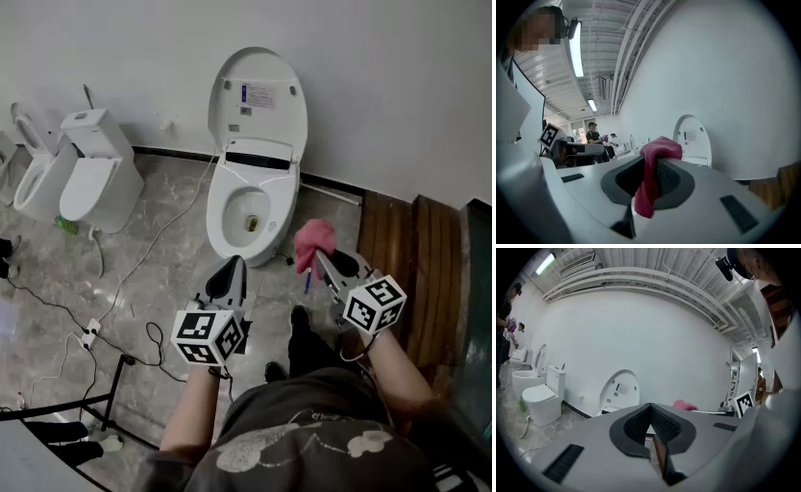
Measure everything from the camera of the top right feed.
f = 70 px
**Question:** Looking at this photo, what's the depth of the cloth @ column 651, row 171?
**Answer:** Estimated at 9.0 cm.

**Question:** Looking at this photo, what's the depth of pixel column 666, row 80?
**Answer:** Estimated at 101.6 cm.

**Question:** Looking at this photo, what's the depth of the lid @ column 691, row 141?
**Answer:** Estimated at 66.8 cm.

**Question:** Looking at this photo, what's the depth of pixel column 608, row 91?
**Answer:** Estimated at 230.5 cm.

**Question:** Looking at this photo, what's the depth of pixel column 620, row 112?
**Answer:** Estimated at 380.7 cm.

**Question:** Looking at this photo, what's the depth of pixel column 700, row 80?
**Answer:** Estimated at 62.4 cm.

